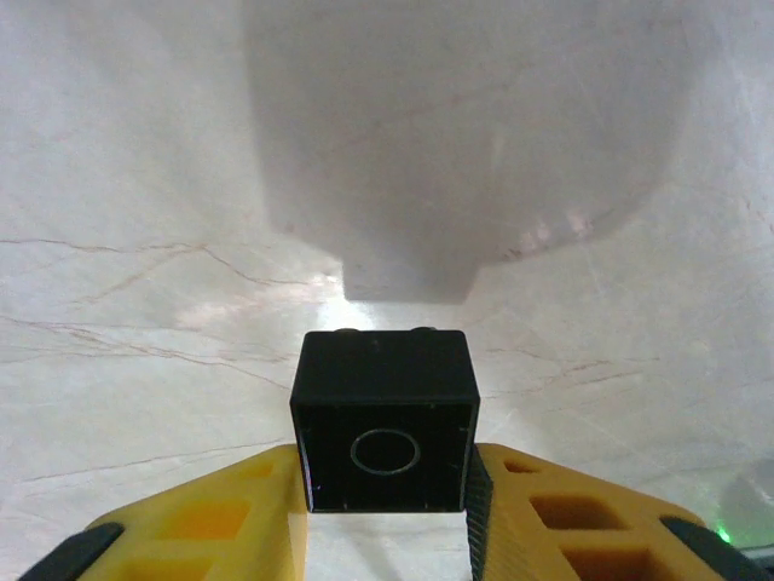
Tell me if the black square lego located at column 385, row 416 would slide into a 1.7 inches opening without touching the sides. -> yes
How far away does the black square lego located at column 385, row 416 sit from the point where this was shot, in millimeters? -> The camera is 81 millimeters from the black square lego located at column 385, row 416.
